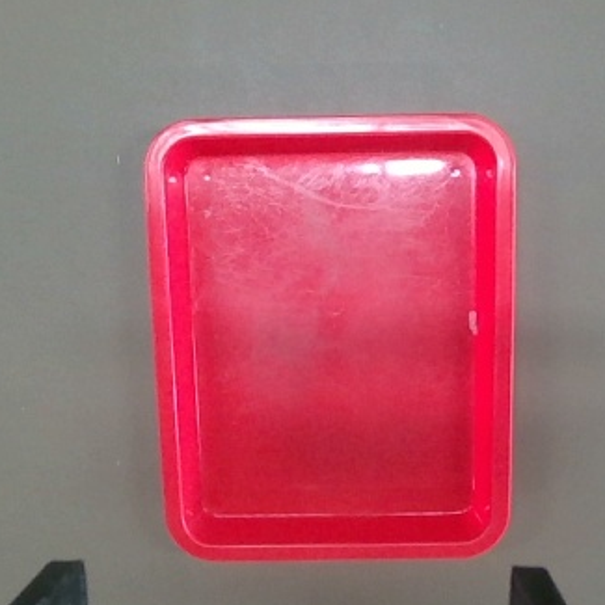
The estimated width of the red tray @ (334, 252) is 0.262 m.
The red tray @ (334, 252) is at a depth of 0.551 m.
